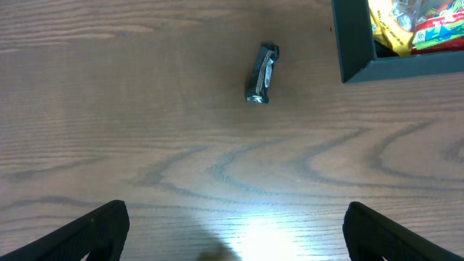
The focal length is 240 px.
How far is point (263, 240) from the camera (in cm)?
30.6
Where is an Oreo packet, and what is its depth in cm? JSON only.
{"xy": [268, 55], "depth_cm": 30.6}
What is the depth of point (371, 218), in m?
0.08
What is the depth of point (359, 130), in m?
0.31
